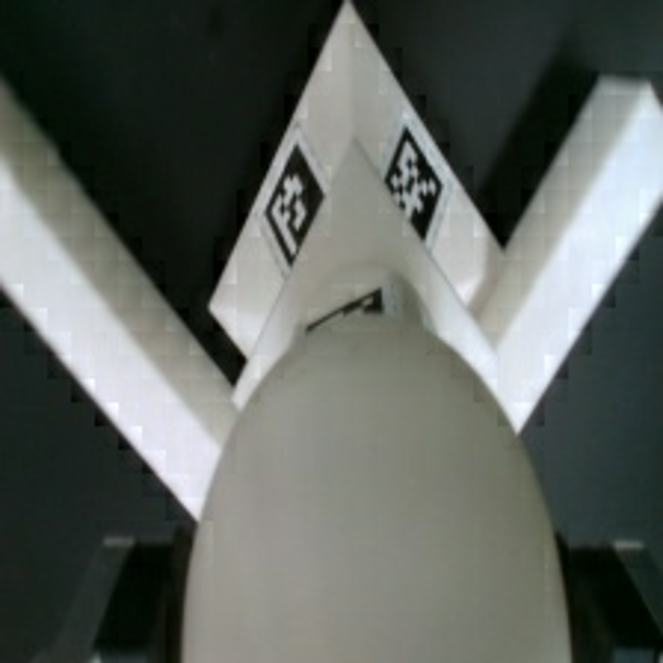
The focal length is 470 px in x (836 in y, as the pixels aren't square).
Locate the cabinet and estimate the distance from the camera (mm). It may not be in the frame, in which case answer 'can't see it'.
can't see it
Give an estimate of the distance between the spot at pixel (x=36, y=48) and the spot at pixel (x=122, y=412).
86 mm
